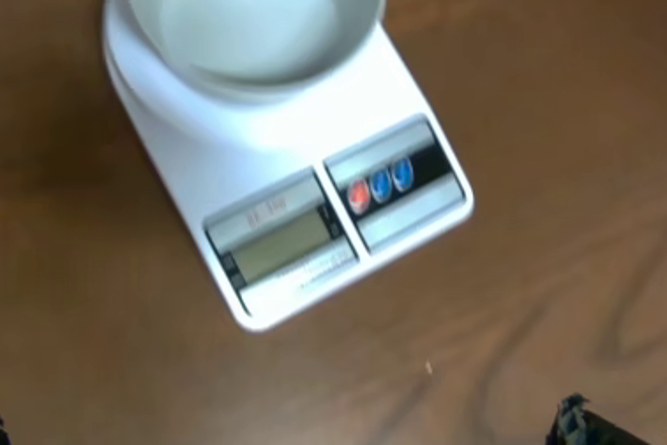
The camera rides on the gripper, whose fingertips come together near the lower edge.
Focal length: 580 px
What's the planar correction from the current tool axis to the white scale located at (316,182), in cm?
2 centimeters right, 4 centimeters down
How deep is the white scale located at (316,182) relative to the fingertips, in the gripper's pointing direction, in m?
0.22 meters
